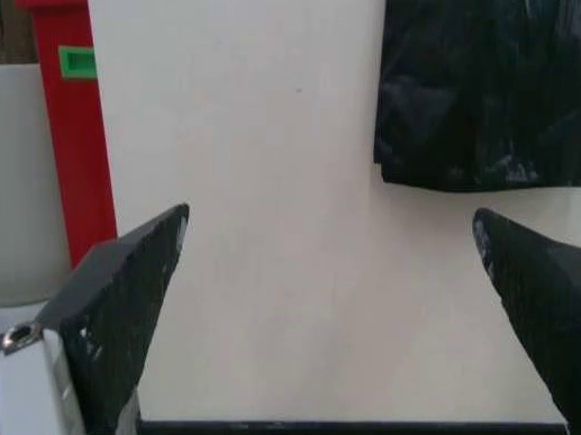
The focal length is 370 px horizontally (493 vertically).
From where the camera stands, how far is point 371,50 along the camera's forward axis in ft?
1.591

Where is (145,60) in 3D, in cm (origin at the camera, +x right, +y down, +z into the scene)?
(-19.5, -15.9, 49.3)

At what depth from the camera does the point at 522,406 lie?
62.5 centimetres

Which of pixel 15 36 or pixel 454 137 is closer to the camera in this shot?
pixel 454 137

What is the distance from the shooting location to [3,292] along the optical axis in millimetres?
799

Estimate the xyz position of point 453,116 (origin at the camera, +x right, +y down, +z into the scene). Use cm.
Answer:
(20.4, -9.5, 45.1)

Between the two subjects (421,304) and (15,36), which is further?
(15,36)

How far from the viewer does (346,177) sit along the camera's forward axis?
53.0 cm

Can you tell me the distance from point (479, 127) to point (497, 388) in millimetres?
373

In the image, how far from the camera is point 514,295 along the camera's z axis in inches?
3.95

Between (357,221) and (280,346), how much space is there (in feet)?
0.668

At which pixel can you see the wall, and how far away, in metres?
(330, 217), 0.546 metres

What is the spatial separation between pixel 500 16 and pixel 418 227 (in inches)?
9.27

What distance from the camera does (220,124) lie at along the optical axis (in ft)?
1.682

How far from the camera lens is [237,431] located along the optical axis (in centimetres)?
64.6

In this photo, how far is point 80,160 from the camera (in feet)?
2.200

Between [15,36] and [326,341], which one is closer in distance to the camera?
[326,341]

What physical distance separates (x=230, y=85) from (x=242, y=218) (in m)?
0.145
